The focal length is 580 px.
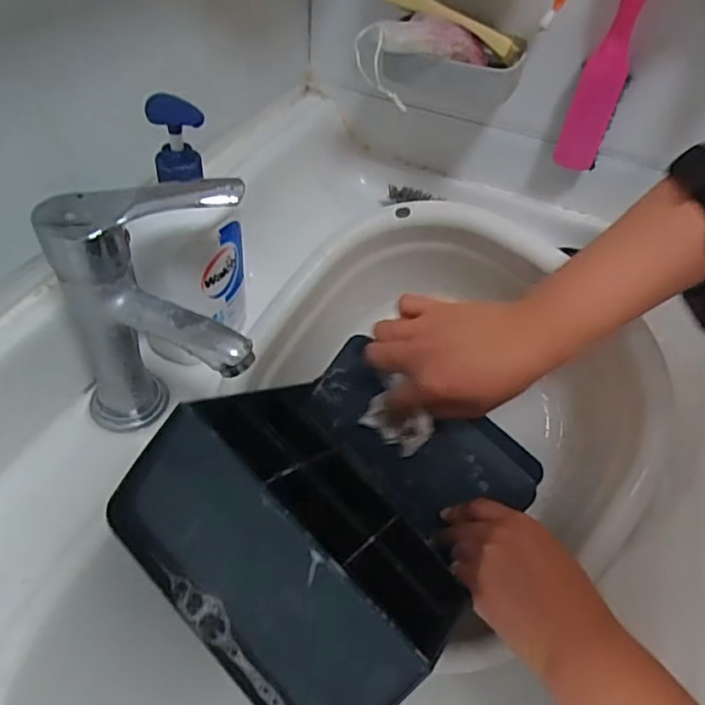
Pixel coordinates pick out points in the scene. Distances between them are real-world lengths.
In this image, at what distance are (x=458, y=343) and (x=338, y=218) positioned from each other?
1.040 ft

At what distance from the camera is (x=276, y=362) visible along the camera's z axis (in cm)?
51.0

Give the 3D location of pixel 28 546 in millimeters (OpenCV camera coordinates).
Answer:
(-204, 122, 367)

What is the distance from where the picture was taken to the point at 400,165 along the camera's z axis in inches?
26.86

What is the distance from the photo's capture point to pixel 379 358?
40.9cm

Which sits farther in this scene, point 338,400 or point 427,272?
point 427,272

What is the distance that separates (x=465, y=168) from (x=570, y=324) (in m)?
0.364

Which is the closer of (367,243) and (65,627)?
(65,627)

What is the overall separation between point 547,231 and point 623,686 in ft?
1.552

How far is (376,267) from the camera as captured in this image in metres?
0.518

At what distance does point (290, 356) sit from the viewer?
51.8 centimetres

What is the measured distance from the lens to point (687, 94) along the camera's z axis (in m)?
0.531

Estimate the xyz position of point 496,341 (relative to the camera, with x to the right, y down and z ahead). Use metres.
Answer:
(0.089, -0.007, 0.361)

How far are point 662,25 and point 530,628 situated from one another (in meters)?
0.487

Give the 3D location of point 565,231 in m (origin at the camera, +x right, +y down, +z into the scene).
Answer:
(0.231, -0.131, 0.632)

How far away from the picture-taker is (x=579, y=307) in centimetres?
34.2

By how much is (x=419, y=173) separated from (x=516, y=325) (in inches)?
14.63

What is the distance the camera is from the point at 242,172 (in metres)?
0.580

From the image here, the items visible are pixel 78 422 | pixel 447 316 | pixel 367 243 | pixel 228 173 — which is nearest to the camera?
pixel 447 316

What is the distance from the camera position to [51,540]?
14.77 inches

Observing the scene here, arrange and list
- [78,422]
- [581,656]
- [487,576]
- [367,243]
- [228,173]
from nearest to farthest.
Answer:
[581,656] < [487,576] < [78,422] < [367,243] < [228,173]

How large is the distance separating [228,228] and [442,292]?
0.209m

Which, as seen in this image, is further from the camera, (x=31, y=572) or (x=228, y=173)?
(x=228, y=173)
